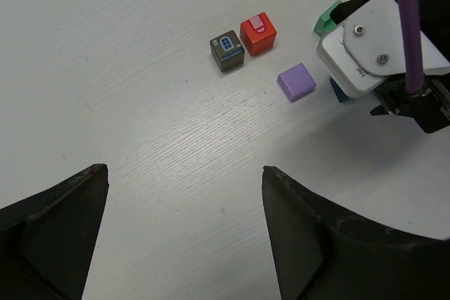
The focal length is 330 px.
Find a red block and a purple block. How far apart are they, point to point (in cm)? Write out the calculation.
Red block: pixel (256, 31), depth: about 35.0 cm
Purple block: pixel (297, 83), depth: about 35.0 cm
Difference in the image plane: about 7.1 cm
Depth difference = 35.0 - 35.0 = 0.0 cm
Straight-line distance = sqrt(difference in the image plane^2 + depth difference^2) = sqrt(7.1^2 + 0.0^2) = 7.1 cm
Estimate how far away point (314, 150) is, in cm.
34.9
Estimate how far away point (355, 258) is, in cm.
6.2
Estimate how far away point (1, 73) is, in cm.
40.5
